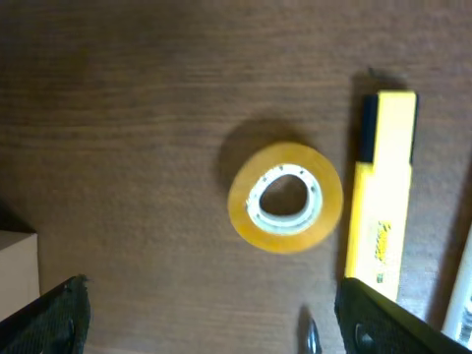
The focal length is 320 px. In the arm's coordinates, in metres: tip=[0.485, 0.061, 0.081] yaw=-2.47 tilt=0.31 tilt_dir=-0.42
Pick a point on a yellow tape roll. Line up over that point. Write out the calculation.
Yellow tape roll: at (284, 234)
Where the gripper would land: (236, 222)
Gap right in the picture: about 0.025 m
Gap up in the picture: about -0.006 m
Picture right, in the arm's axes = (cos(yaw), sin(yaw)) = (cos(-2.47), sin(-2.47)) = (-0.783, -0.622)
Picture up, in the arm's axes = (-sin(yaw), cos(yaw)) = (0.622, -0.783)
Move = gap right * picture right + gap up * picture up = 0.025 * (-0.783, -0.622) + (-0.006) * (0.622, -0.783) = (-0.023, -0.011) m
Goal = tip + move = (0.485, 0.061) + (-0.023, -0.011) = (0.462, 0.050) m
Distance to move = sqrt((-0.023)^2 + (-0.011)^2) = 0.025 m
Lined up before the move (within 0.02 m)? 0.025 >= 0.02, so no
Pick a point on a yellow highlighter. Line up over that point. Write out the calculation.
Yellow highlighter: at (383, 165)
Where the gripper would land: (236, 222)
Gap right in the picture: about 0.070 m
Gap up in the picture: about 0.030 m
Picture right, in the arm's axes = (cos(yaw), sin(yaw)) = (cos(-2.47), sin(-2.47)) = (-0.783, -0.622)
Picture up, in the arm's axes = (-sin(yaw), cos(yaw)) = (0.622, -0.783)
Move = gap right * picture right + gap up * picture up = 0.070 * (-0.783, -0.622) + 0.030 * (0.622, -0.783) = (-0.036, -0.067) m
Goal = tip + move = (0.485, 0.061) + (-0.036, -0.067) = (0.449, -0.006) m
Distance to move = sqrt((-0.036)^2 + (-0.067)^2) = 0.076 m
Lined up before the move (within 0.02 m)? 0.076 >= 0.02, so no
